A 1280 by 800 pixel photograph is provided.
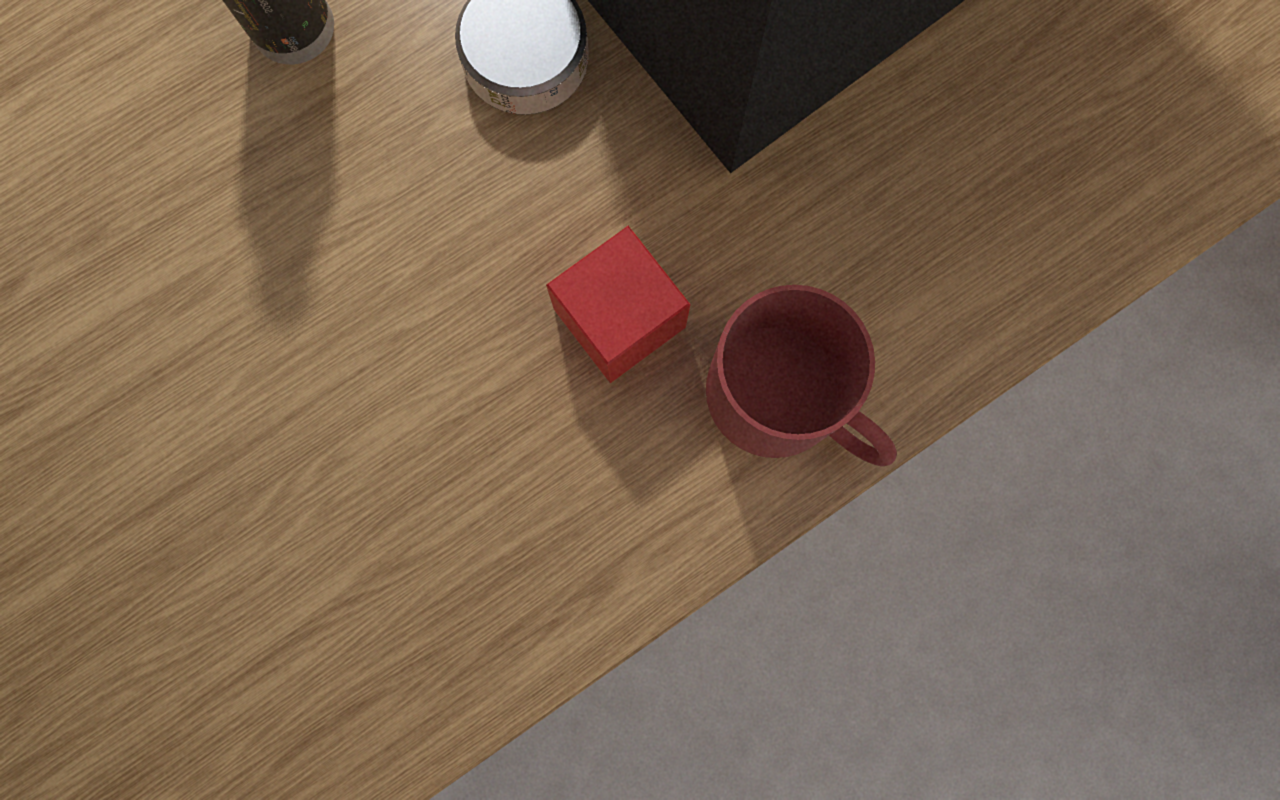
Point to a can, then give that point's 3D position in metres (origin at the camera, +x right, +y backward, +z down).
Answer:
[522,52], at (-0.075, -0.648, -0.222)

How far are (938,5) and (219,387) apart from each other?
525mm

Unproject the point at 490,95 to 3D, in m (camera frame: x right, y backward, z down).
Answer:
(-0.097, -0.657, -0.197)

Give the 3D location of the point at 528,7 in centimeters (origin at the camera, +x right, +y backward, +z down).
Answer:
(-7.2, -65.3, -25.3)

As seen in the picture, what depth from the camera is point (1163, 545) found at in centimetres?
156.4

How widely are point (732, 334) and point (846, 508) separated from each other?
3.333 feet

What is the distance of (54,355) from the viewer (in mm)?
650

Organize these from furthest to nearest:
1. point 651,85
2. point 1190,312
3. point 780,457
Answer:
point 1190,312, point 651,85, point 780,457

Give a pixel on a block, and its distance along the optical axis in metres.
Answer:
(619, 303), 0.594 metres

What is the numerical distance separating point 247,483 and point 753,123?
385 millimetres

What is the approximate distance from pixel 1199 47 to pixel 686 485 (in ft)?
1.506

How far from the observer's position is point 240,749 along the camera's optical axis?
2.005ft

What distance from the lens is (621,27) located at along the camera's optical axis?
66.8 cm

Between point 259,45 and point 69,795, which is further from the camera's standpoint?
point 259,45

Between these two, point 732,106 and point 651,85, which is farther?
point 651,85

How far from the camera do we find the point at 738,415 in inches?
21.87

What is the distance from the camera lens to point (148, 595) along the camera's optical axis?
2.053 feet

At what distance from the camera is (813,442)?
1.900 ft

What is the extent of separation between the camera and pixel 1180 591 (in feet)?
5.094
